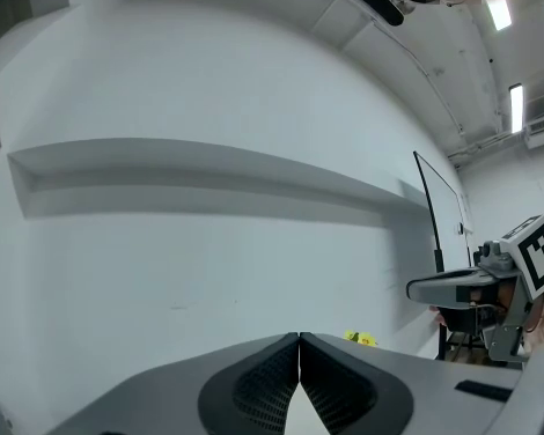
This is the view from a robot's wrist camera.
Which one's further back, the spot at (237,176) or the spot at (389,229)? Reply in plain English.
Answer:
From the camera's viewpoint, the farther of the spot at (237,176) and the spot at (389,229) is the spot at (389,229).
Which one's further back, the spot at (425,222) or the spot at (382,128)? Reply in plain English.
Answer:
From the camera's viewpoint, the farther of the spot at (425,222) and the spot at (382,128) is the spot at (425,222).
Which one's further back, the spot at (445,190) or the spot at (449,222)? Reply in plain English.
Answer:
From the camera's viewpoint, the farther of the spot at (445,190) and the spot at (449,222) is the spot at (445,190).
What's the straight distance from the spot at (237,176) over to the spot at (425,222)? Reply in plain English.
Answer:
Measured point to point, the spot at (237,176) and the spot at (425,222) are 174.5 cm apart.
